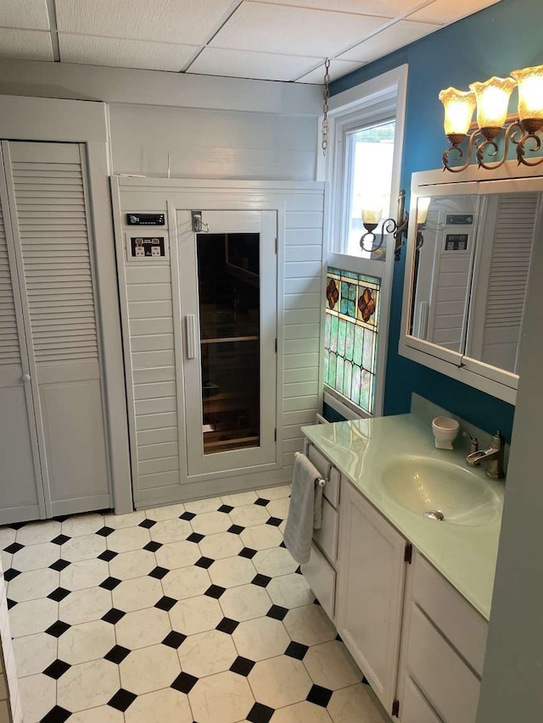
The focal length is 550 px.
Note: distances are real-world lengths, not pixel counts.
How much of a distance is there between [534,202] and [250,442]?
233 cm

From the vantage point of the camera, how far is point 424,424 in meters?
2.50

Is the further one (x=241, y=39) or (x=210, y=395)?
(x=210, y=395)

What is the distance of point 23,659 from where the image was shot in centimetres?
230

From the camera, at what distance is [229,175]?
129 inches

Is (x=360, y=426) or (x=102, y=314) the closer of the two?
(x=360, y=426)

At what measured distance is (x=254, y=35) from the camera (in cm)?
224

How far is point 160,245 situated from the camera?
9.97 ft

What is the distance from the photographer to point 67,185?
9.36 feet

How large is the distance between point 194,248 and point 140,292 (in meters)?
0.39

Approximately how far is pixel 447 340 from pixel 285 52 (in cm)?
150

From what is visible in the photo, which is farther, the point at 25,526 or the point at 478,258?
the point at 25,526

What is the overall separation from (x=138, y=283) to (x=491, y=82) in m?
2.00

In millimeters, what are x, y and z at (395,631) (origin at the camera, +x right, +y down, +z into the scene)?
(406, 883, 1794)

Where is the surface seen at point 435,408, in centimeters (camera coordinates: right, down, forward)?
(73, 21, 243)

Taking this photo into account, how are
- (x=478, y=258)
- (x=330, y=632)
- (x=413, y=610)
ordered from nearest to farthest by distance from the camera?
(x=413, y=610) → (x=478, y=258) → (x=330, y=632)

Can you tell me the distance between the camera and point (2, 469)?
10.2 ft

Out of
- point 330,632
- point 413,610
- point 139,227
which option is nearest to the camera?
point 413,610

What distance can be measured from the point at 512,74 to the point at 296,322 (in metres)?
2.00

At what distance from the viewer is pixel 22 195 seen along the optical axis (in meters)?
2.80

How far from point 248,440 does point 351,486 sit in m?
1.58

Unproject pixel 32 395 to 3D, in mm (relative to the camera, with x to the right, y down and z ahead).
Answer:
(-1322, 188, 3041)

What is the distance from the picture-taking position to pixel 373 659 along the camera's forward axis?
6.45 feet
